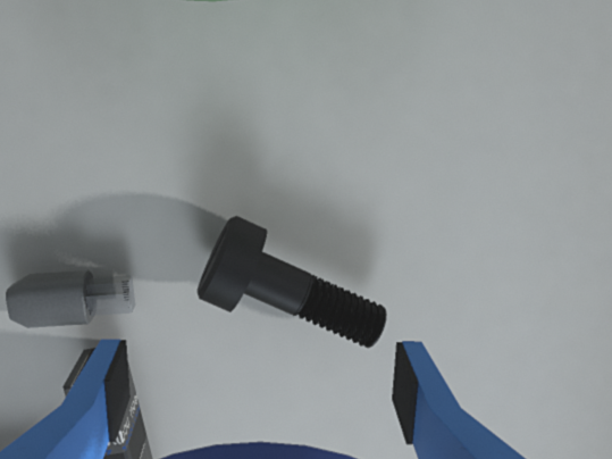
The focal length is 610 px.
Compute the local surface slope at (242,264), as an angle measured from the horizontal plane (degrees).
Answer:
24 deg
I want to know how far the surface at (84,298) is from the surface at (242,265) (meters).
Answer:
0.060 m
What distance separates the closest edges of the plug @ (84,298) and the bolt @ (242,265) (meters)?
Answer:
0.024 m
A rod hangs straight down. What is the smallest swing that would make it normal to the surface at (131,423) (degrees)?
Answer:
90 deg
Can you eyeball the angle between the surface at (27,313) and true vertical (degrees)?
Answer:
89 deg
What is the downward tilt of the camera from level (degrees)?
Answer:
72 deg
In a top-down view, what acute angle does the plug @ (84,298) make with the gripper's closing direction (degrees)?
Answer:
4 deg
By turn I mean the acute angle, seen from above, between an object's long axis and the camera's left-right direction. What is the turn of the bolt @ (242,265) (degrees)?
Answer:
27 deg
